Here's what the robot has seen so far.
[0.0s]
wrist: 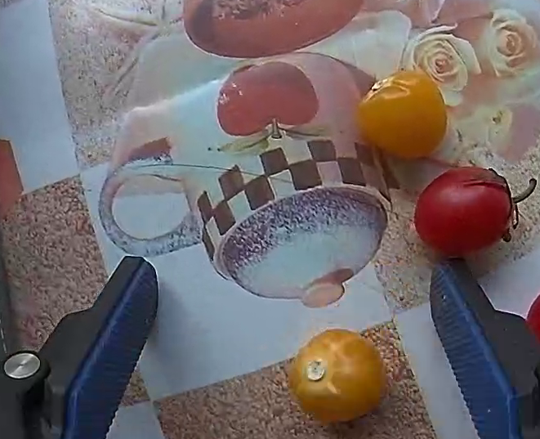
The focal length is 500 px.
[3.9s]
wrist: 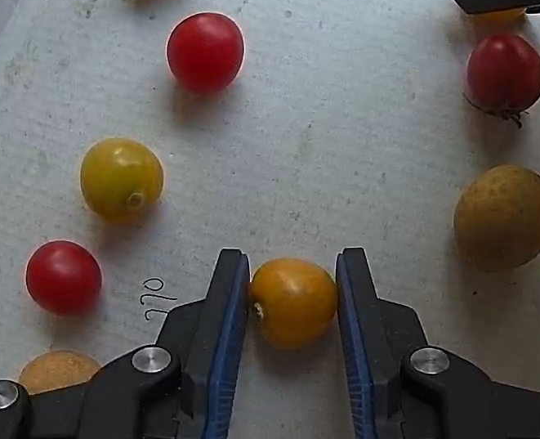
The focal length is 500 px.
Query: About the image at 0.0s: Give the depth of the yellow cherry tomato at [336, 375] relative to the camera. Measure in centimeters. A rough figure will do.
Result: 11 centimetres
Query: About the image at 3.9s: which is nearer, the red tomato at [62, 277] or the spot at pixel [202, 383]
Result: the spot at pixel [202, 383]
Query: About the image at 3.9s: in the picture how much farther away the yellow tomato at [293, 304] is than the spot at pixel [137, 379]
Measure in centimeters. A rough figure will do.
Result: 4 centimetres
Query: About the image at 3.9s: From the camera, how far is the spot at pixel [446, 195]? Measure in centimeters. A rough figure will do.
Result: 14 centimetres
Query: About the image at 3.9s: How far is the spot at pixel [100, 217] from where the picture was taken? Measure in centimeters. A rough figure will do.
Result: 12 centimetres
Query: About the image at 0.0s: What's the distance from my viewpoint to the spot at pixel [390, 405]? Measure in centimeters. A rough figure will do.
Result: 12 centimetres
